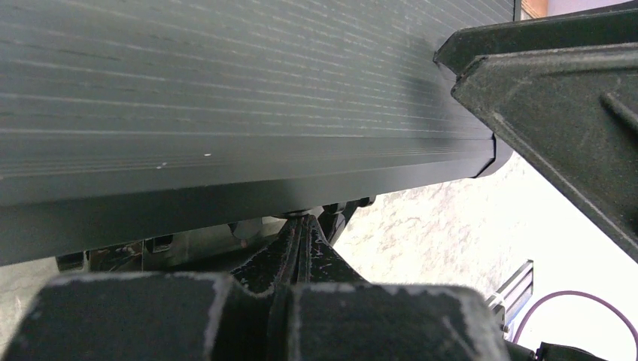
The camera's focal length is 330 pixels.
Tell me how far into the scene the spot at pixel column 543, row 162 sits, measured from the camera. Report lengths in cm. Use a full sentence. Relative to the camera, the spot at pixel column 543, row 162 sits at a depth of 9.7 cm.
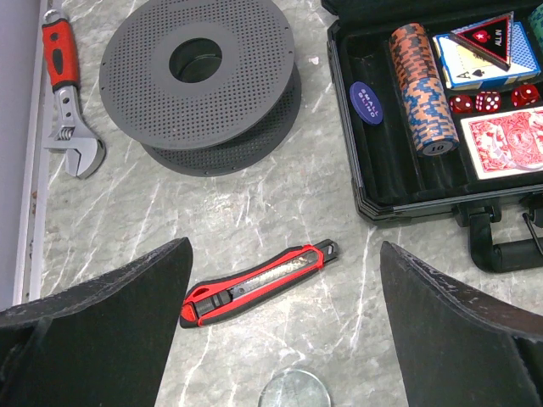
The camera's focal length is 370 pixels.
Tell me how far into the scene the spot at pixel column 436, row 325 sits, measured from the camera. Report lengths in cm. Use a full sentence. Relative to the camera, the spot at pixel column 436, row 325 sits at a depth of 8.5 cm.
